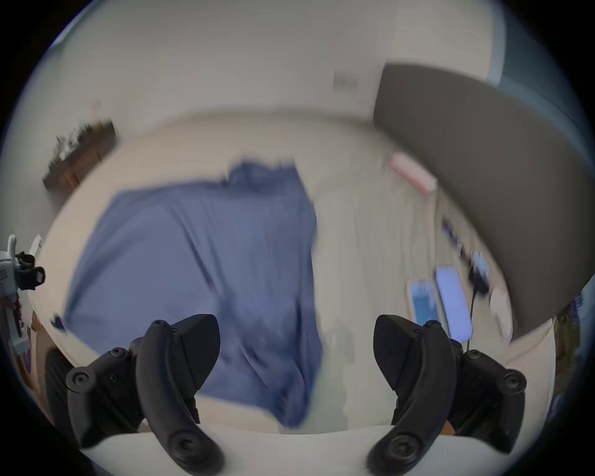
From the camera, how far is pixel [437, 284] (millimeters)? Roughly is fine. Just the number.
286
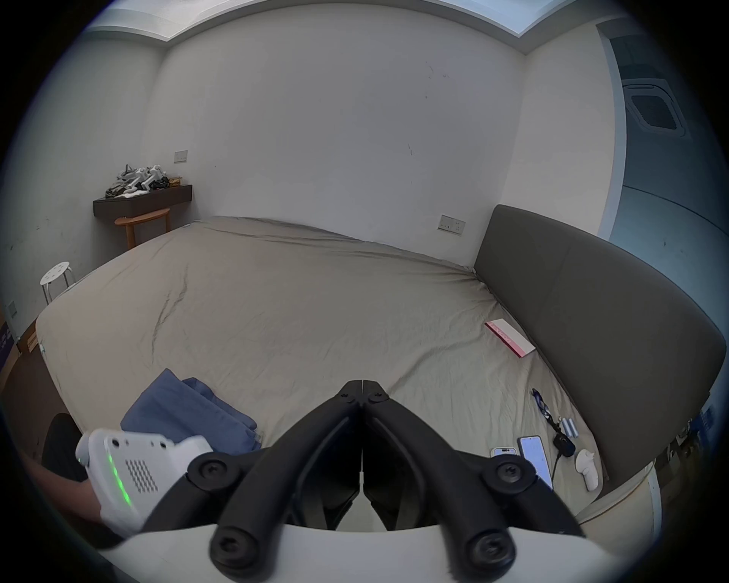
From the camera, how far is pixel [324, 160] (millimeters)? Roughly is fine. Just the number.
1177
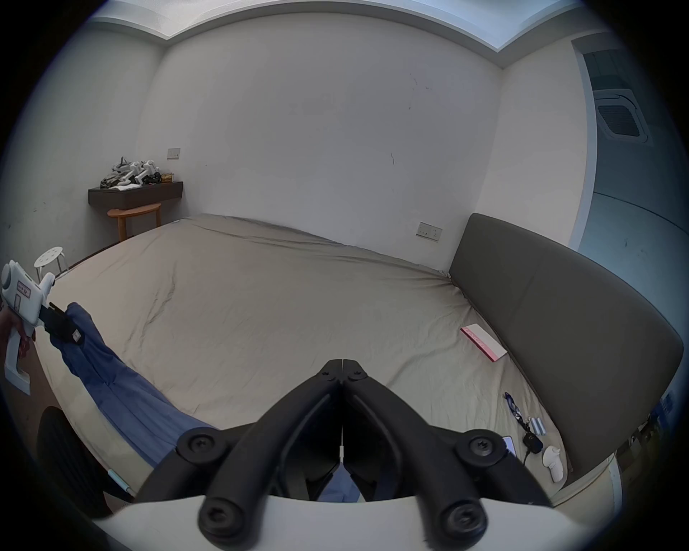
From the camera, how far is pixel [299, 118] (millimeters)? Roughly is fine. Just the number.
1062
